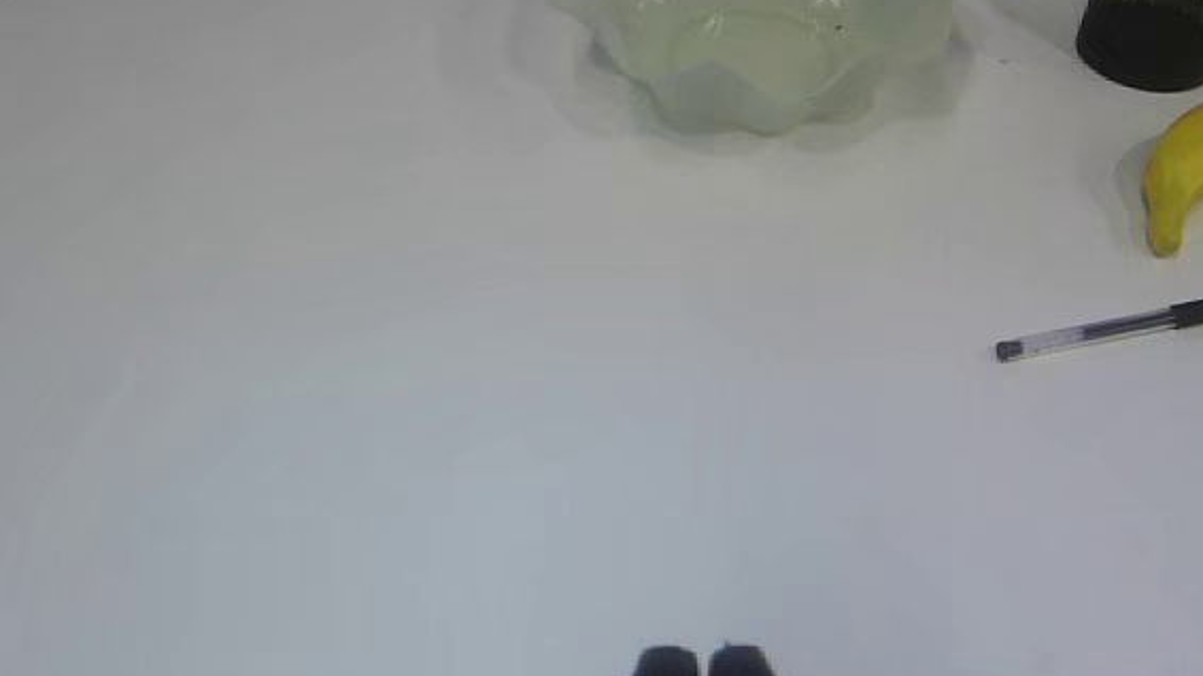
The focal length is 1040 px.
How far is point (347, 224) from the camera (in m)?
0.494
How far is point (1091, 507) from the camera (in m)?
0.406
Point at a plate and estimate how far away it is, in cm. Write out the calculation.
Location: (755, 43)
Endpoints: (602, 54), (940, 54)
Size in the image = 940 − 602 = 338 px
True size ≈ 18.2 cm
Depth = focal length × true size ÷ size in the image = 1040 × 18.2 ÷ 338 = 56.0 cm
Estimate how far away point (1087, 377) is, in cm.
44.7
